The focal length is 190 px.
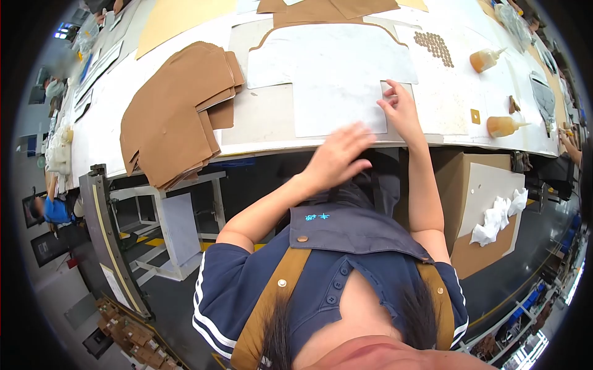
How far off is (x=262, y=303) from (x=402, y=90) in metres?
0.422

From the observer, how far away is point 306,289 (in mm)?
196

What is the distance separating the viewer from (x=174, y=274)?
0.584 metres

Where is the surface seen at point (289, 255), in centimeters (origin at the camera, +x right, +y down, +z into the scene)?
(-2.2, 9.4, 23.5)

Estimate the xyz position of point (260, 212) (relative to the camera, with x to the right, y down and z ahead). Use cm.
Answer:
(-9.5, 6.0, 38.2)

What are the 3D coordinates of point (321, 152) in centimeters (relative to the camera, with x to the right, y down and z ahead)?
(3.0, -5.9, 35.8)

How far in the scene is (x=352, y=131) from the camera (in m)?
0.348

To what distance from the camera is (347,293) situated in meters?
0.199

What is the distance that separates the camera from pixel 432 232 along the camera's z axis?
32.0cm

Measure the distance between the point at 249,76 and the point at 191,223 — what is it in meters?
0.676

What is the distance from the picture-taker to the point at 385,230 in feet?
0.937

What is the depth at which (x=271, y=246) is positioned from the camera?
0.261 meters

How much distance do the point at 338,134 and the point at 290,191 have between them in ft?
0.478

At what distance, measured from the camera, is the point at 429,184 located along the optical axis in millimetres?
324

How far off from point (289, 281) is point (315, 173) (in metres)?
0.206

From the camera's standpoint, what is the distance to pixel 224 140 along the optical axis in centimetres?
41.4

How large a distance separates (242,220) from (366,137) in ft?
0.982

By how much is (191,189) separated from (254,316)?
76.9 cm
